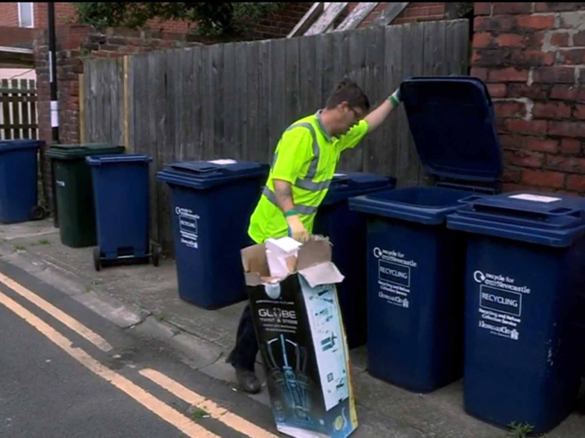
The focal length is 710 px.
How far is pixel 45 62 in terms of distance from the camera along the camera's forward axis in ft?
34.2

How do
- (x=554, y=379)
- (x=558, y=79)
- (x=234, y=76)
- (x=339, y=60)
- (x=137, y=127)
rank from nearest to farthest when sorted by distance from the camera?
(x=554, y=379) → (x=558, y=79) → (x=339, y=60) → (x=234, y=76) → (x=137, y=127)

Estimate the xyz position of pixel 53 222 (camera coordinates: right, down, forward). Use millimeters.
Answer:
(-3367, 54, 10055)

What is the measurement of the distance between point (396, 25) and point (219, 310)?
9.26 feet

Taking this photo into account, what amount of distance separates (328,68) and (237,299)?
2.19 meters

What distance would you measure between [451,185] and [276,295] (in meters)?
1.81

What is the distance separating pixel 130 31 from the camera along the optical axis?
999 centimetres

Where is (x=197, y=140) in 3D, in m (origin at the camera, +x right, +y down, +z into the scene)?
(-1.03, -0.85, 7.77)

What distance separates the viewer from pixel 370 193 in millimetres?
4980

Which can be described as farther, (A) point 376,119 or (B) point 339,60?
(B) point 339,60

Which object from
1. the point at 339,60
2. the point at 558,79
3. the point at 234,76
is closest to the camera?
the point at 558,79

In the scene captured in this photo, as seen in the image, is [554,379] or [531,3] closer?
[554,379]

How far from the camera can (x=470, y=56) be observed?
5117 mm

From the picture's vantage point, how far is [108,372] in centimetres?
504

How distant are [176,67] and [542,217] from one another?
17.4ft

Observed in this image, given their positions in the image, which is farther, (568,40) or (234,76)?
(234,76)

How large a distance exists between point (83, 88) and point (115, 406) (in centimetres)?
632

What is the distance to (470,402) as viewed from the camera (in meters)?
4.12

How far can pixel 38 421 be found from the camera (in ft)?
14.0

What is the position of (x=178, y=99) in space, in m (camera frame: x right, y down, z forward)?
(-1.27, -1.34, 7.97)

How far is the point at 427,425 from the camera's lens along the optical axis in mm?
4078

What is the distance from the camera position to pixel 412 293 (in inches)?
167

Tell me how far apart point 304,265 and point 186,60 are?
4708mm
